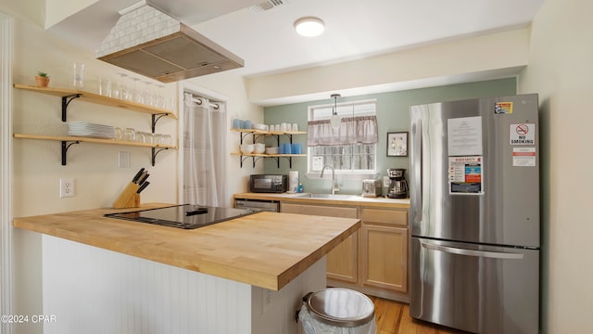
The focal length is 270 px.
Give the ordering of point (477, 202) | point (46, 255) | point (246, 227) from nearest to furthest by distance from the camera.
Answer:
point (246, 227) < point (46, 255) < point (477, 202)

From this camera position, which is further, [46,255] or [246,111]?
[246,111]

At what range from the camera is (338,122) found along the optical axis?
3.19 m

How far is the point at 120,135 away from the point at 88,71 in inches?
18.8

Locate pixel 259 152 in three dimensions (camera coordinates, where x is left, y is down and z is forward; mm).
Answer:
(476, -187, 3457)

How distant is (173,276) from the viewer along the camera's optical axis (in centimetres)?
114

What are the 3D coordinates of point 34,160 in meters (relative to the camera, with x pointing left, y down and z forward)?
(1.58, -0.04, 1.60)

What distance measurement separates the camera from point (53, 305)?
63.7 inches

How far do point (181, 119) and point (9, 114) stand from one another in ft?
3.95

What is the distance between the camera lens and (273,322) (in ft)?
3.50

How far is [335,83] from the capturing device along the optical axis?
3.04 metres

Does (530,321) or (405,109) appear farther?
(405,109)

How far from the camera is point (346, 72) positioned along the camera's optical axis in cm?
299

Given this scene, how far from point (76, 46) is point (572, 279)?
11.2ft

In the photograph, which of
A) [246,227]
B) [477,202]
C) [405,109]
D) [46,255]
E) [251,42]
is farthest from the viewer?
[405,109]

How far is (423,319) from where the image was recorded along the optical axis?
2180mm

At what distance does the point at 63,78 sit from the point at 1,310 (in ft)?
4.59

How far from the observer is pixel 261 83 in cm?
349

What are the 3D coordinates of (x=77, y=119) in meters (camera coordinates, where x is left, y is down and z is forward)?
(1.49, -0.32, 1.80)

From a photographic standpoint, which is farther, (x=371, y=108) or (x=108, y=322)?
(x=371, y=108)

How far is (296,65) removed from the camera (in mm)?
3082

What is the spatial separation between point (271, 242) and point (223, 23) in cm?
194

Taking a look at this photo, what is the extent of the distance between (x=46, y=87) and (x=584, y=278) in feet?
10.4
